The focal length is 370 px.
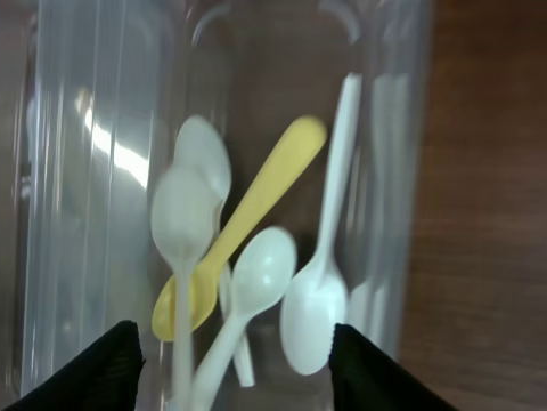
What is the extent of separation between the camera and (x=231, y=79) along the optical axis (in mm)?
227

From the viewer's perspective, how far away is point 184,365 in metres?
0.225

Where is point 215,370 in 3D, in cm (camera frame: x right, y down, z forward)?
(-3.5, 10.0, 22.2)

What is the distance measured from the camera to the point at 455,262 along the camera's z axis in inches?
8.45

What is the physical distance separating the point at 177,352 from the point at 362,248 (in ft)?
0.424

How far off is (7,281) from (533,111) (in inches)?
13.94

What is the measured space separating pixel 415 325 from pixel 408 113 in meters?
0.120

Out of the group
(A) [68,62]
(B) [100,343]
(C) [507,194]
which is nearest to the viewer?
(B) [100,343]

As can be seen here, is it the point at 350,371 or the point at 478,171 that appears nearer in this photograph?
the point at 350,371

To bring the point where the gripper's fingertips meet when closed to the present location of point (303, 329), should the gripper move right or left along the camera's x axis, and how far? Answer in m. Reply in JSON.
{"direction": "right", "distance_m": 0.027}

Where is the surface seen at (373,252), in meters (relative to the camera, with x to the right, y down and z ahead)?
(0.057, 0.027, 0.220)

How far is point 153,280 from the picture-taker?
23.6cm

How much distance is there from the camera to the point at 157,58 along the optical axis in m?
0.232

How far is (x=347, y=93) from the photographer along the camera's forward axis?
21.5 cm

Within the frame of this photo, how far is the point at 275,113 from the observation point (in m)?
0.224

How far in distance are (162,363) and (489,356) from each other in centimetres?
19.4

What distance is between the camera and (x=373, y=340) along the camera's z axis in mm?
221

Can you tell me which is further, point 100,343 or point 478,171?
point 478,171

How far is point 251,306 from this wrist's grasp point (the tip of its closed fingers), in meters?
0.124

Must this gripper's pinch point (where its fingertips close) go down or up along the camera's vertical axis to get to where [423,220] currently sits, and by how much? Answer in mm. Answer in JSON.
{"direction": "up", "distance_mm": 26}

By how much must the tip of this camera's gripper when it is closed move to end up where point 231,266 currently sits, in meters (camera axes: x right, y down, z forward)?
(-0.015, 0.002, 0.128)

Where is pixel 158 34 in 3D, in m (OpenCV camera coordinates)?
(-0.074, -0.110, 0.230)

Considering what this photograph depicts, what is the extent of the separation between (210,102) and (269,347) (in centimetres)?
15.6

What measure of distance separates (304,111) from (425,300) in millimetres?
128

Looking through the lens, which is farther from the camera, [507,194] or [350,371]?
[507,194]

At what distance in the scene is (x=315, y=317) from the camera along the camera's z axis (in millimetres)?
210

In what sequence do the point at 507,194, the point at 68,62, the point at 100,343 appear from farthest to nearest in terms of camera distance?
the point at 68,62
the point at 507,194
the point at 100,343
